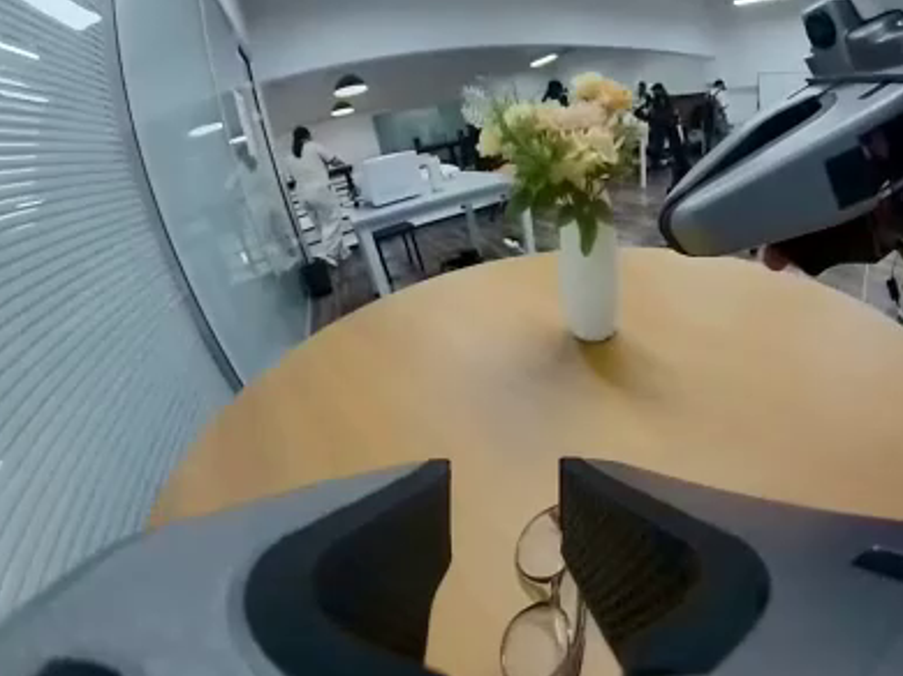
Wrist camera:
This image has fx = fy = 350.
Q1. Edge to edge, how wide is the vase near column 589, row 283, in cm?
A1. About 7.7 centimetres.

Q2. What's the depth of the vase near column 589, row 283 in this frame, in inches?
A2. Close to 16.8 inches.

